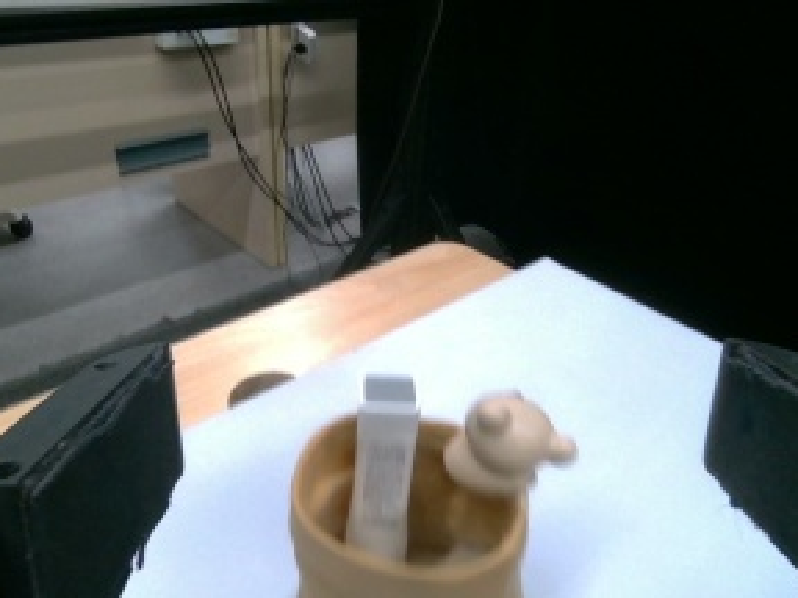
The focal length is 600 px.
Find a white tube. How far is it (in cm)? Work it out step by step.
Location: (383, 469)
Opposite edges: (356, 463), (411, 469)
Span in pixels = √((411 - 356)² + (469 - 463)²) = 55 px
Physical span ≈ 1.7 cm
Distance from the camera = focal length · physical span / span in pixels = 600 · 1.7 / 55 = 18.5 cm
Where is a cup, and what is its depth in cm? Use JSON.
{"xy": [408, 582], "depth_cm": 16.9}
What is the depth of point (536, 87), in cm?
125.4
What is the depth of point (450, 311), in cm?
41.9
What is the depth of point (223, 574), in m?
0.25
